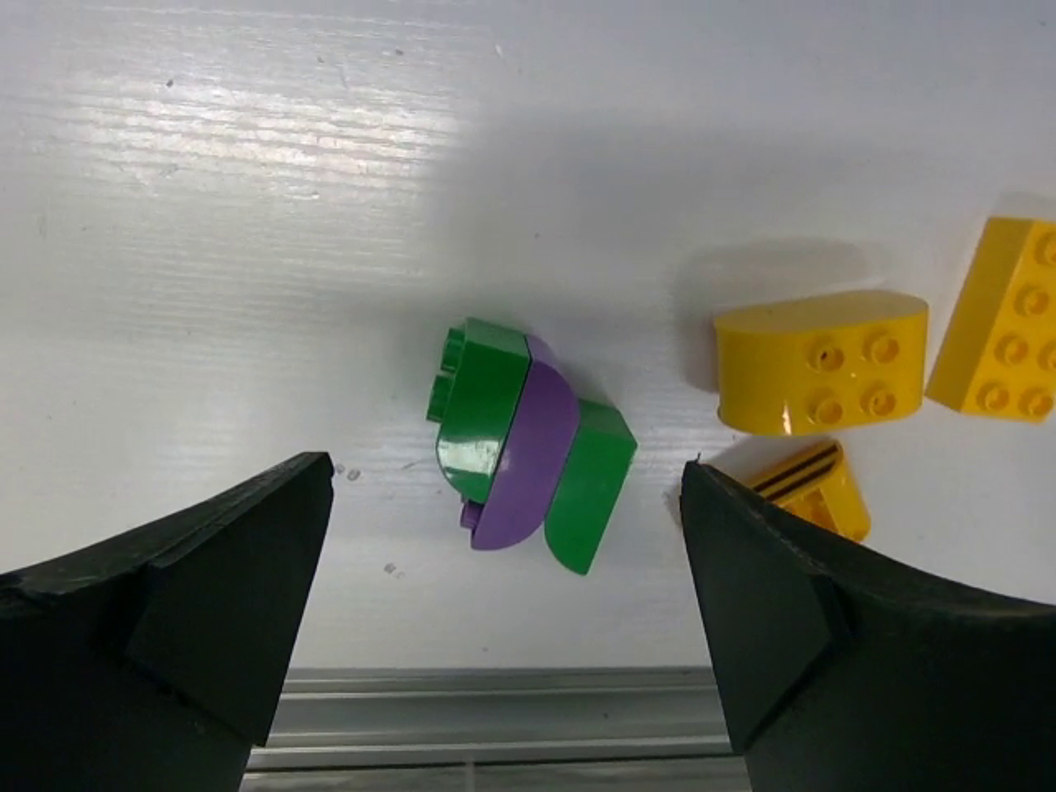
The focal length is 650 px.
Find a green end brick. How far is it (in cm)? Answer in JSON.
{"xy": [603, 446], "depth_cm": 19.2}
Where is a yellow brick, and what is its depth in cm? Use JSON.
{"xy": [995, 367], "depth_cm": 20.9}
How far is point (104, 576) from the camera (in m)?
0.077
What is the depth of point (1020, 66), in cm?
19.7
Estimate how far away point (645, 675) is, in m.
0.263
